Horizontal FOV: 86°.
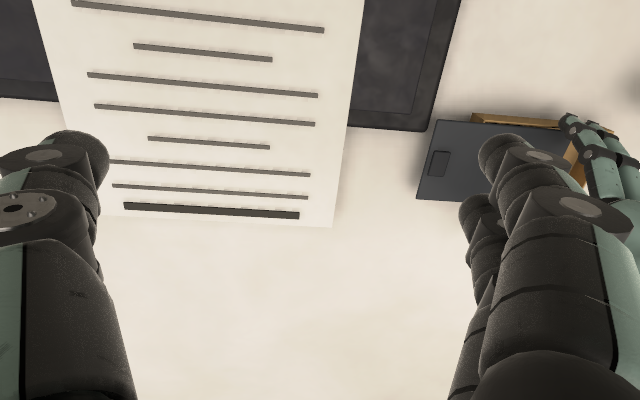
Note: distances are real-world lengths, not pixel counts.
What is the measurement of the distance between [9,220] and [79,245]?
1.5cm

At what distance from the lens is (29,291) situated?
6.3 cm

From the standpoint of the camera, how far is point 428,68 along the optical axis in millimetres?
408

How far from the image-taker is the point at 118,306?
1.973ft

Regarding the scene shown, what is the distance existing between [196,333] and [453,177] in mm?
534

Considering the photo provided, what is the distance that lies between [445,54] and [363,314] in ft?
1.509

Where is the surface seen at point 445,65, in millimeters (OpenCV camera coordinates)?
(157, -168, 427)

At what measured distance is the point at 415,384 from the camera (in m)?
0.763

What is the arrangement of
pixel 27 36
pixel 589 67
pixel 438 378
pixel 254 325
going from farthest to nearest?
pixel 438 378 → pixel 254 325 → pixel 589 67 → pixel 27 36

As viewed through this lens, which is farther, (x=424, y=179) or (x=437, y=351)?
(x=437, y=351)

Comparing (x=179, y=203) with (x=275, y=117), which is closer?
(x=275, y=117)

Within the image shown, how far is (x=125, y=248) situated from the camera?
540 mm

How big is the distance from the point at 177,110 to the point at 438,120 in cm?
31.6

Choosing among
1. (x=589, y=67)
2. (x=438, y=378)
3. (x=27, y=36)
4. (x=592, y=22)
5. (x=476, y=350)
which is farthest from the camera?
(x=438, y=378)

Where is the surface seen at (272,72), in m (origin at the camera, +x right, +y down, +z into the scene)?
(-0.055, -0.147, 0.393)

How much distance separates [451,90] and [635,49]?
0.757 ft

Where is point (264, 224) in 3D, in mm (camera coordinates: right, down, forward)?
(-86, 38, 531)

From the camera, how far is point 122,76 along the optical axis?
385 mm

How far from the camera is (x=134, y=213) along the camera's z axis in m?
0.477

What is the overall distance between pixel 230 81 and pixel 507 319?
0.396m

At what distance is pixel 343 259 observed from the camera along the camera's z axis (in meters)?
0.574

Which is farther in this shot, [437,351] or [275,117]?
[437,351]

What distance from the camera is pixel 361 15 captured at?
1.210 ft
